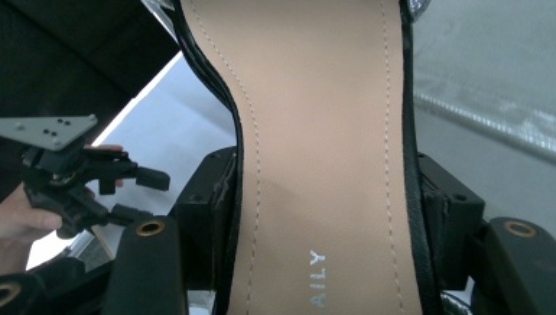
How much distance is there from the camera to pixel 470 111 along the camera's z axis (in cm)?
33.0

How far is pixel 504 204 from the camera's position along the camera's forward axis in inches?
11.17

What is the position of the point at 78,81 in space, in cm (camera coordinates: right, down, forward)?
(-78.4, -29.9, 124.2)

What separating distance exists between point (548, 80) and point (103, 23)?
1.35 m

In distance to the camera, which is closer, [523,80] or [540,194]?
[540,194]

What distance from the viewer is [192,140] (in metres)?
0.47

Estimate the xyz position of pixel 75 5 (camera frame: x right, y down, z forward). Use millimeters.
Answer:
(-708, -534, 1100)

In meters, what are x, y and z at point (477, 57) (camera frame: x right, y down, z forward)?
(0.231, -0.116, 0.352)

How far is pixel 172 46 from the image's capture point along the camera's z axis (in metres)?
1.40

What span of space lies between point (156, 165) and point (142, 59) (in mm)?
1056

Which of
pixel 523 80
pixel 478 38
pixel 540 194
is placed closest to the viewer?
pixel 540 194

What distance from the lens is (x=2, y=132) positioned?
0.30 meters

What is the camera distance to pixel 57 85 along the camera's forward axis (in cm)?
119.5

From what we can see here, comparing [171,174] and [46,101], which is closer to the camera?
[171,174]

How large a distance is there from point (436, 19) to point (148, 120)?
457 millimetres

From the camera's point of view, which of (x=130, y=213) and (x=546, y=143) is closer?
(x=546, y=143)

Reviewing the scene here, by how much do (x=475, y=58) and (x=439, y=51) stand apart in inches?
1.60

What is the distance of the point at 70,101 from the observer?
1252 millimetres

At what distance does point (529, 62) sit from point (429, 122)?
0.12 metres

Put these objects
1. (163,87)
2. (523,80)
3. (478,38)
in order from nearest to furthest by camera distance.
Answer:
(523,80) → (478,38) → (163,87)

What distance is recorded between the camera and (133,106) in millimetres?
557

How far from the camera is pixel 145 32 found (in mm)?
1295

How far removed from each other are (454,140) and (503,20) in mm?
169
